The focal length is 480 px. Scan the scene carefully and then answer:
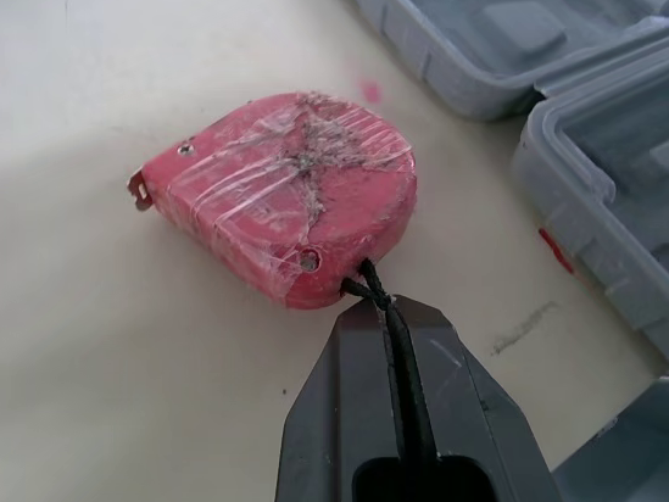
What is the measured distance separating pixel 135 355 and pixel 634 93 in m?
0.155

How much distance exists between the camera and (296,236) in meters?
0.104

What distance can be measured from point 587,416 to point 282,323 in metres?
0.072

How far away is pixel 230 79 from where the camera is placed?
13.4 centimetres

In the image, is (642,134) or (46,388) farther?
(642,134)

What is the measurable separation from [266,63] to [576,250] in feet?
0.330

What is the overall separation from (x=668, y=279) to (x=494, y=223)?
1.62 inches

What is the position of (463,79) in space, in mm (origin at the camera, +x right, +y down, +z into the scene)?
(37, -49, 137)

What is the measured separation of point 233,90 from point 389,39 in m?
0.058

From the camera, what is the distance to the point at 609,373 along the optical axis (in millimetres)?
111

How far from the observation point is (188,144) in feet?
0.418

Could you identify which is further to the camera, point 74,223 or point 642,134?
point 642,134

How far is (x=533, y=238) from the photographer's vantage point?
0.125 meters

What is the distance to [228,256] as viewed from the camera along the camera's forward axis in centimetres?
10.7

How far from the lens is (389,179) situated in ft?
0.383

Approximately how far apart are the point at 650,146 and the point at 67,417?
0.173 meters

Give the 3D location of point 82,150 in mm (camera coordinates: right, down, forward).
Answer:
(-63, -25, 121)

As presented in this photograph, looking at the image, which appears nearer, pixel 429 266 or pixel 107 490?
pixel 107 490

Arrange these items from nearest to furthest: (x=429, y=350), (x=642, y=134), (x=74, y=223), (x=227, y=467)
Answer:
1. (x=429, y=350)
2. (x=227, y=467)
3. (x=74, y=223)
4. (x=642, y=134)

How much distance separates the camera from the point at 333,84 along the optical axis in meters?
0.138

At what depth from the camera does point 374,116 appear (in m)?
0.132

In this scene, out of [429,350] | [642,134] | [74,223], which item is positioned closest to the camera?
[429,350]

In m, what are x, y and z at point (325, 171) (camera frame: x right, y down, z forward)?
(-0.002, -0.019, 0.117)
